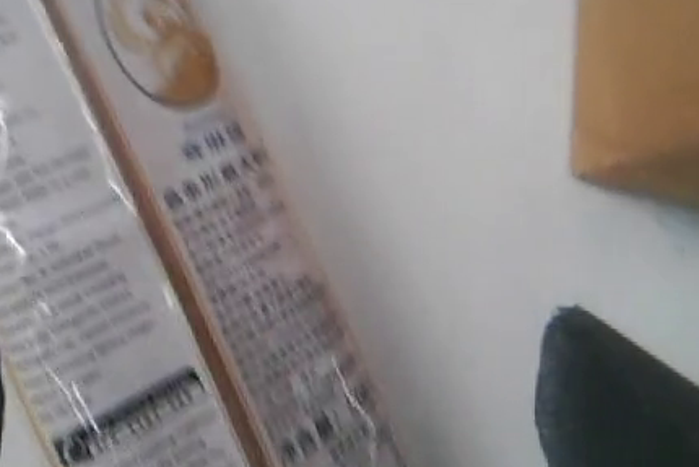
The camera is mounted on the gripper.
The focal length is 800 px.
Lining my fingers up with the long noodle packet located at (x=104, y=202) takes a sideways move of 4 centimetres left.
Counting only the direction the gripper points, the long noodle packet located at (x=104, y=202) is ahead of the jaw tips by 8 centimetres.
